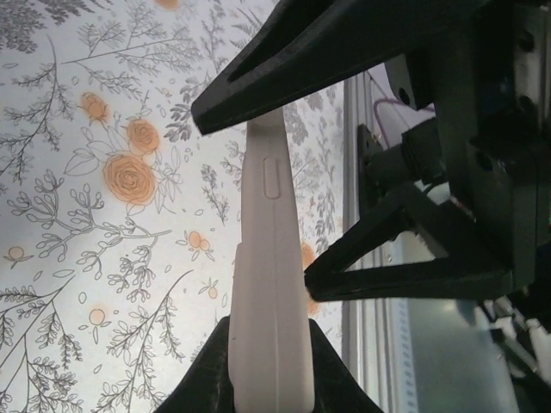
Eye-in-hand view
What's the distance from my viewpoint to point (x=424, y=20)?
a: 7 inches
b: 3 inches
c: 13 inches
d: 2 inches
b: 3 inches
What's the distance from my viewpoint to point (x=475, y=245)?
a: 6 inches
b: 13 inches
c: 26 inches
a: 6 inches
What's the distance from my viewpoint to point (x=531, y=259), in inches? Roughly is fine.
6 inches
